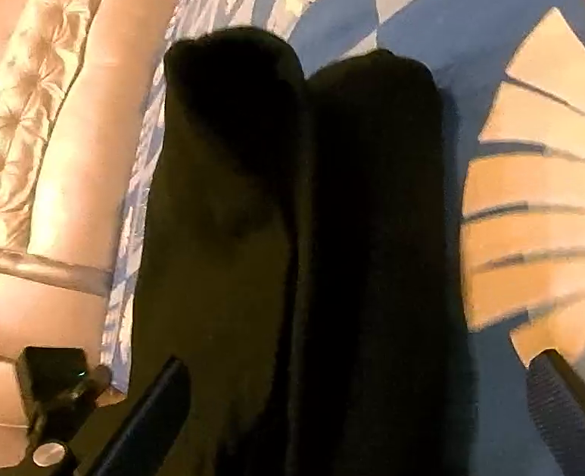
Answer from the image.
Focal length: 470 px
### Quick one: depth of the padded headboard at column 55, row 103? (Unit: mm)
The depth is 1216 mm.

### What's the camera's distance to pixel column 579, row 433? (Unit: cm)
It's 7.1 cm away.

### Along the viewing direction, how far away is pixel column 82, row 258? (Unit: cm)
The depth is 113.6 cm.

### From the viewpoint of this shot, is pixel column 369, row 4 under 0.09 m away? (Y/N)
N

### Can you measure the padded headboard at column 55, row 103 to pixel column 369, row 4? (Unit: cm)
roughly 128.6 cm

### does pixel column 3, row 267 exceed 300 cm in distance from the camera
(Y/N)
N

